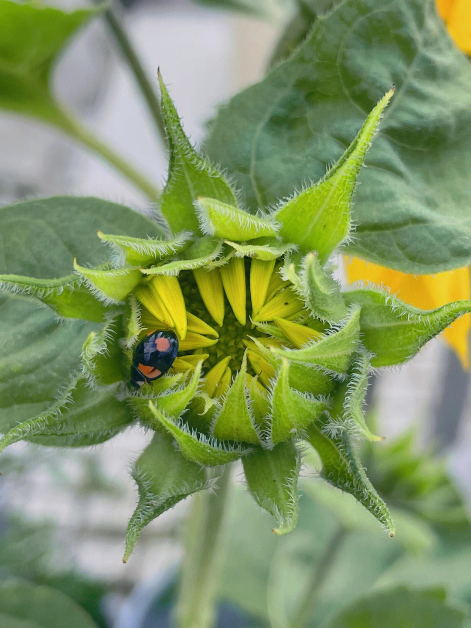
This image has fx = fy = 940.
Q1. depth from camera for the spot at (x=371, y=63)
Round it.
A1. 12 centimetres

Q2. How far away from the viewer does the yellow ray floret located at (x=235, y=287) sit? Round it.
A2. 11 centimetres

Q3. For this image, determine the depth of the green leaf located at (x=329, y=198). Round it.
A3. 11 centimetres

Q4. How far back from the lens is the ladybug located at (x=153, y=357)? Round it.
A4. 11 centimetres

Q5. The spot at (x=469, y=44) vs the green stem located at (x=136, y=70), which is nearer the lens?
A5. the spot at (x=469, y=44)

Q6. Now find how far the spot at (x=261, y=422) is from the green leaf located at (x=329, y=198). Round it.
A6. 3 centimetres

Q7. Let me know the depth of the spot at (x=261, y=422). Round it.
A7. 11 centimetres

